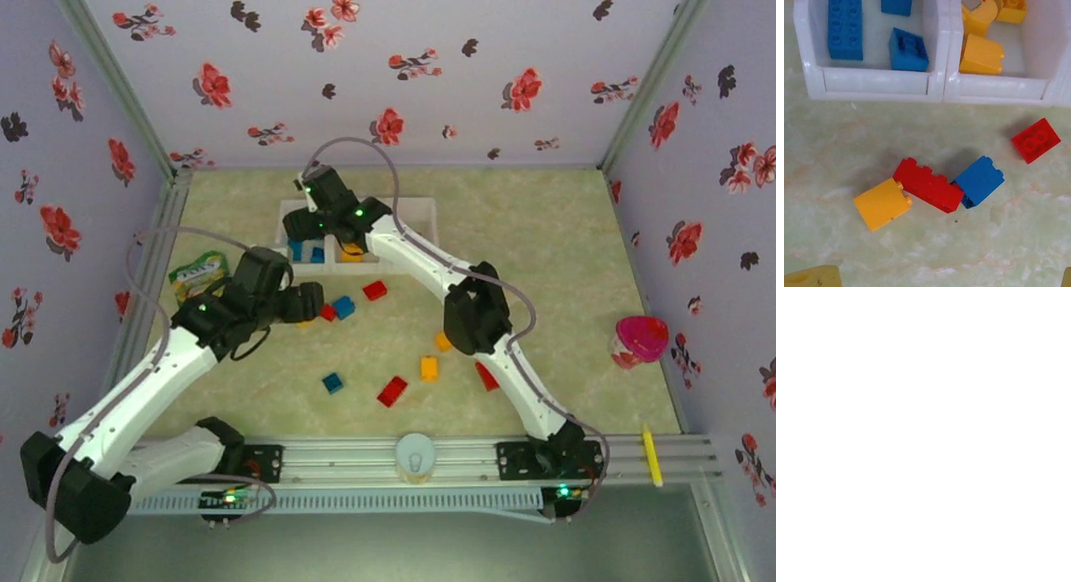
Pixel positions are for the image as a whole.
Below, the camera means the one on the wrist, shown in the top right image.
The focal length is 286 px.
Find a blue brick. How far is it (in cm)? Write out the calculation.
Location: (978, 180)
Edge pixels: (964, 193), (995, 167)
Size in pixels = √((995 - 964)² + (193 - 167)²) = 40 px
Physical size ≈ 3.9 cm
Depth = focal length · physical size / size in pixels = 286 · 3.9 / 40 = 27.9 cm
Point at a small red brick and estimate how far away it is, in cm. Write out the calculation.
Location: (1035, 140)
Edge pixels: (1027, 128), (1044, 153)
Size in pixels = √((1044 - 1027)² + (153 - 128)²) = 30 px
Physical size ≈ 3.1 cm
Depth = focal length · physical size / size in pixels = 286 · 3.1 / 30 = 29.6 cm
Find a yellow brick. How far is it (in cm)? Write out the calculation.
Location: (883, 204)
Edge pixels: (861, 216), (902, 191)
Size in pixels = √((902 - 861)² + (216 - 191)²) = 48 px
Physical size ≈ 3.9 cm
Depth = focal length · physical size / size in pixels = 286 · 3.9 / 48 = 23.2 cm
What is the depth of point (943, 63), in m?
0.25
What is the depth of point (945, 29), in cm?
23.6
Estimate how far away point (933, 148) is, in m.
0.29
